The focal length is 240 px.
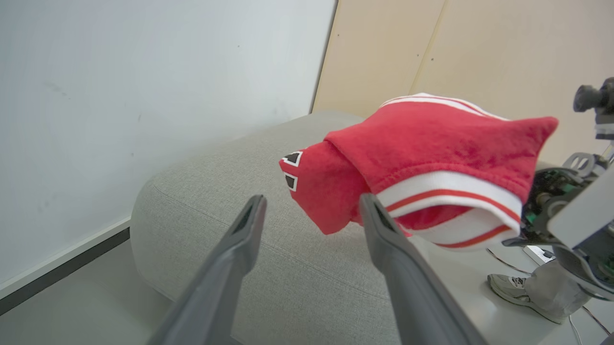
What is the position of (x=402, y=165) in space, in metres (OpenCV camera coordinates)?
(0.058, -0.012, 0.144)

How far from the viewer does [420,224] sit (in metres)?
0.150

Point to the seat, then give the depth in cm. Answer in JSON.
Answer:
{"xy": [216, 192], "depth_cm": 41.1}

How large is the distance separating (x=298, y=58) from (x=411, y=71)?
2.177 feet

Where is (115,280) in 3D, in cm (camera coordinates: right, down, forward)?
(-48.3, 24.3, 56.7)

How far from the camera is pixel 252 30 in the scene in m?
0.820

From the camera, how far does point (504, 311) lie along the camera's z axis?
782 millimetres

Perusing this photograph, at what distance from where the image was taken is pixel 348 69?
1.468m

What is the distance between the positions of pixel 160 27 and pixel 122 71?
0.143 m

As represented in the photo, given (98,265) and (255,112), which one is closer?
(98,265)

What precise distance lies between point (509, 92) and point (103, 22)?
1.704m

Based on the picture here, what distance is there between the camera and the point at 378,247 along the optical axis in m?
0.084

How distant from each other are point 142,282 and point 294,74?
1140 millimetres

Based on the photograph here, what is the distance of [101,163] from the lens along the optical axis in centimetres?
53.4

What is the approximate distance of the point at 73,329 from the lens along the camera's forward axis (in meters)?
0.452

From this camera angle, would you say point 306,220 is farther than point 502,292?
No

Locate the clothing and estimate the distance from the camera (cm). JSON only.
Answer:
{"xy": [431, 153], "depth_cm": 14.2}

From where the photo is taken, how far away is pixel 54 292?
500 millimetres

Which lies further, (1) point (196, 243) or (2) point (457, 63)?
(2) point (457, 63)
